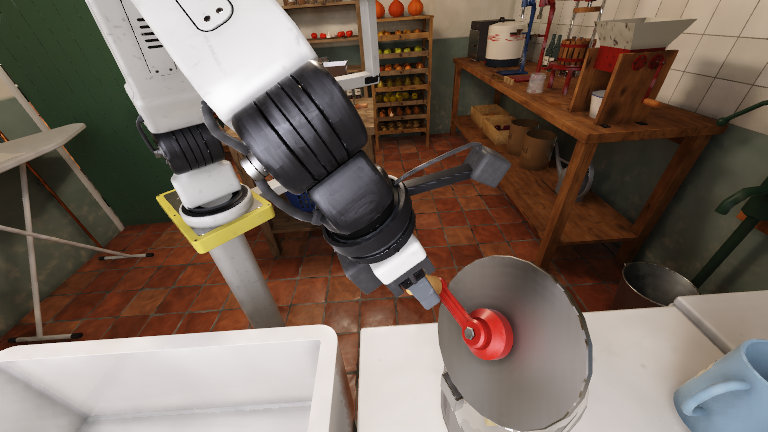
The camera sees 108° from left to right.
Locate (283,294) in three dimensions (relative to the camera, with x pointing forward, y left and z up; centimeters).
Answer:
(168.6, 60.0, -46.9)

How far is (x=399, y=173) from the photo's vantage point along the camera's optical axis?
2.836m

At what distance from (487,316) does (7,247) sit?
263.3 cm

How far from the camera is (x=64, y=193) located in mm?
1926

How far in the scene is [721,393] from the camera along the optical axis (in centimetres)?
32.2

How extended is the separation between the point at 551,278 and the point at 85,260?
9.568 feet

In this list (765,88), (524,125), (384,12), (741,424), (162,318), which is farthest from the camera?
(384,12)

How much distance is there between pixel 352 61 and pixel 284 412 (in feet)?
10.879

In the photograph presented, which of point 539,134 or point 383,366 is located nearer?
point 383,366

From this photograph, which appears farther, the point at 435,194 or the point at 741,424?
the point at 435,194

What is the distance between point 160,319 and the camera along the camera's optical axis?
62.81 inches

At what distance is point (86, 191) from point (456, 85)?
11.419ft

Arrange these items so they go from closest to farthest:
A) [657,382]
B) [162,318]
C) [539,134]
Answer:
[657,382]
[162,318]
[539,134]

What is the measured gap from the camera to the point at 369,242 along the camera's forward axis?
182mm

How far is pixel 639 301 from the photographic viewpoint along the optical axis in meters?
1.267

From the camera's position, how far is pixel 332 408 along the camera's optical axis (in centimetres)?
39.6

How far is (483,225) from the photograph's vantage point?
2.096 metres

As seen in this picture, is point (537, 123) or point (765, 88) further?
point (537, 123)

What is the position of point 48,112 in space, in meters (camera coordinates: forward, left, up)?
(1.820, 2.163, 0.667)

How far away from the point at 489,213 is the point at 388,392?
1969 millimetres

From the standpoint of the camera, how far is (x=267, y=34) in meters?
0.152

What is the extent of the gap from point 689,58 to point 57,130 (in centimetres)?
338.1

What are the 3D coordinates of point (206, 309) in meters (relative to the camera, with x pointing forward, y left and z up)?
(1.631, 1.026, -0.540)
